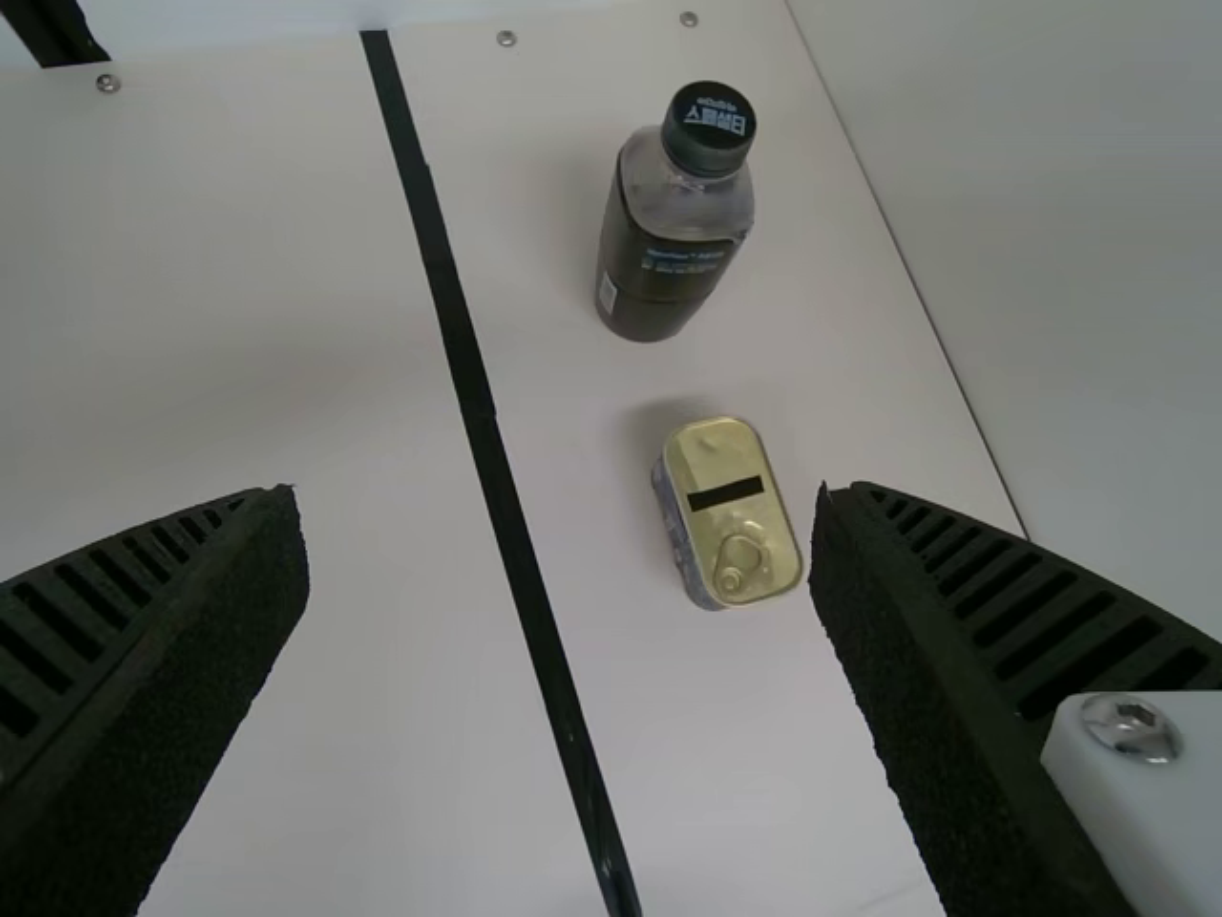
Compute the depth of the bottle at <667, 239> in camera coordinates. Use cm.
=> About 36.0 cm from the camera.
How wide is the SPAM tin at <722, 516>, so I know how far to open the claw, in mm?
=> roughly 62 mm
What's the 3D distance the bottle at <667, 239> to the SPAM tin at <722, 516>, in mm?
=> ~144 mm
